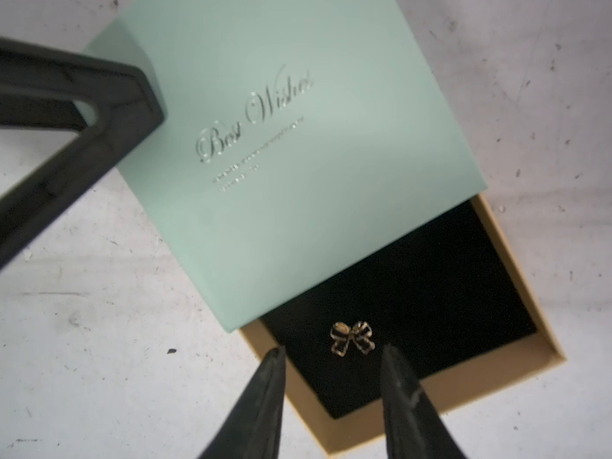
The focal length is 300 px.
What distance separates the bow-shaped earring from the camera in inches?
About 5.1 inches.

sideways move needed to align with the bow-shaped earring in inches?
About 0.1 inches to the right.

